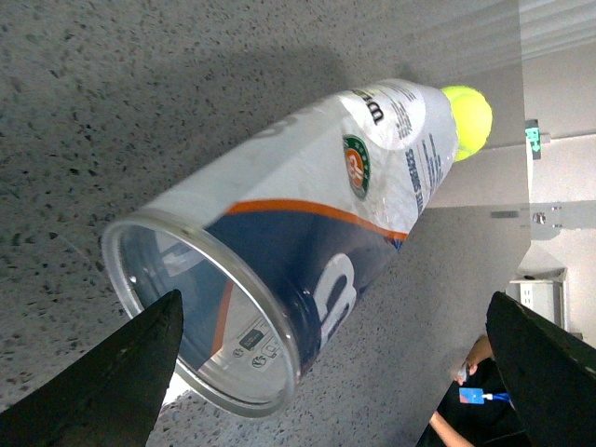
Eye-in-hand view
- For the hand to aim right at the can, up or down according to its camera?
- up
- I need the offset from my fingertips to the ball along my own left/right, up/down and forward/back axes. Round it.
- 14 centimetres to the right, then 0 centimetres up, then 24 centimetres forward
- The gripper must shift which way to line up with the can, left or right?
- left
